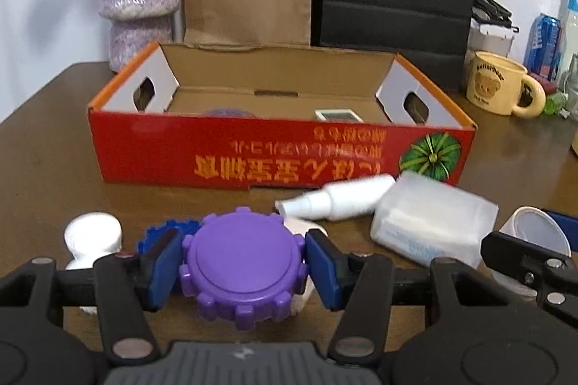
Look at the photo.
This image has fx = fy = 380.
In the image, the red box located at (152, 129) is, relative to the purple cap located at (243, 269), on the left.
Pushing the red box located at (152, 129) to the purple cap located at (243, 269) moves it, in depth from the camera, closer
